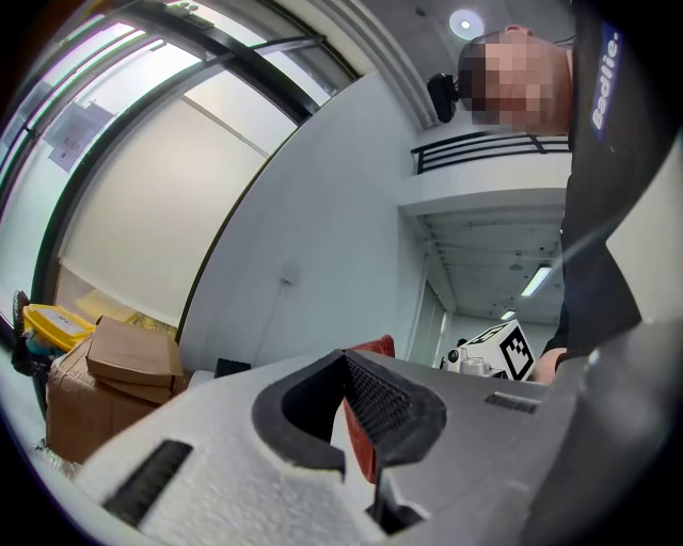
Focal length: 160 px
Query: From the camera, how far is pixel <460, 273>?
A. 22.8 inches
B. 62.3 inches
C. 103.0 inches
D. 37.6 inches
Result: C
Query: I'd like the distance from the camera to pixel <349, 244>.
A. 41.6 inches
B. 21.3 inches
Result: A
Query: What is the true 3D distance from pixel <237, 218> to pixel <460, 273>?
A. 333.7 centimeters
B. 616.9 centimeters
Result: A
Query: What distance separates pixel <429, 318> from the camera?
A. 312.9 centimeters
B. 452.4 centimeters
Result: A
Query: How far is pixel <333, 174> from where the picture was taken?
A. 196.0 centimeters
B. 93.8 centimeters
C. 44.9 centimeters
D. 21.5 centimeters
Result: B
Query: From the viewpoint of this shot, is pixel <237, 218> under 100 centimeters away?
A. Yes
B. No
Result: A
